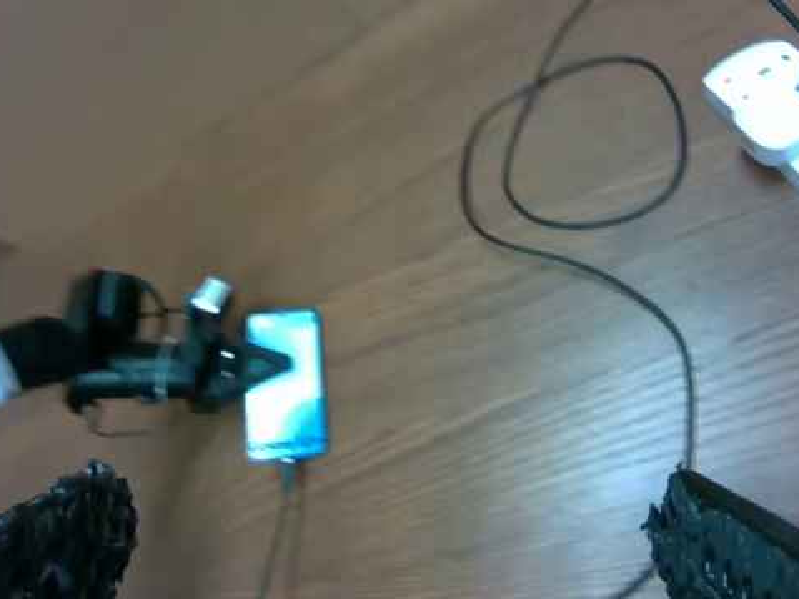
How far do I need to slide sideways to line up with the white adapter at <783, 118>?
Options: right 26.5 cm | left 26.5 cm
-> right 26.5 cm
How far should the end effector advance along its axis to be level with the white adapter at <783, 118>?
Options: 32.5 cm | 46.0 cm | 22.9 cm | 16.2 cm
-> 32.5 cm
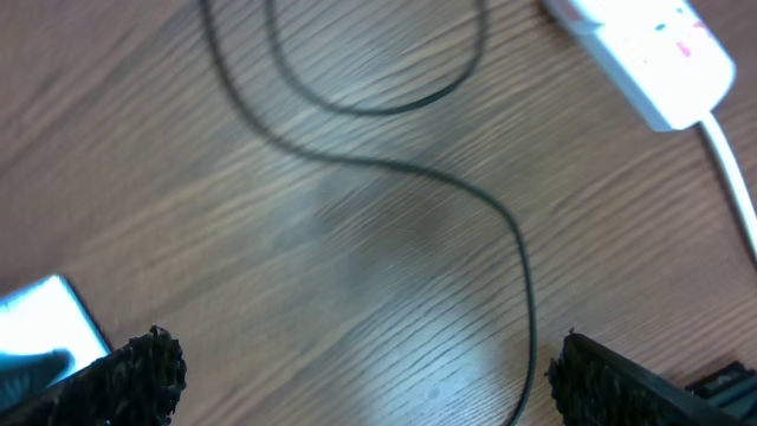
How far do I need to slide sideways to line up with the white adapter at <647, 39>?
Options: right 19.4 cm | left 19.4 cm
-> right 19.4 cm
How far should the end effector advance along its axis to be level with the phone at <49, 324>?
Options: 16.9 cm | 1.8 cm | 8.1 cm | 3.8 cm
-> 16.9 cm
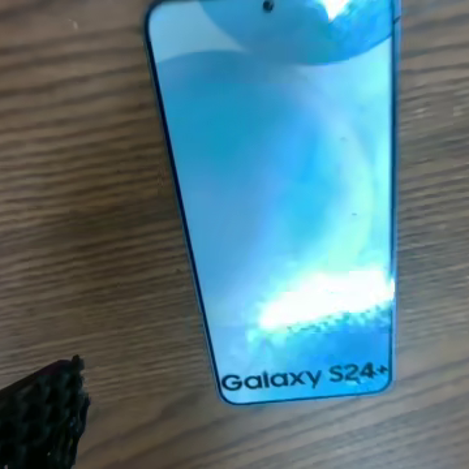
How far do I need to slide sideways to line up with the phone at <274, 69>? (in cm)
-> left 0.3 cm
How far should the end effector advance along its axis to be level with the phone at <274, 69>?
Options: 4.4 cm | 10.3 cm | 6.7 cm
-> 6.7 cm
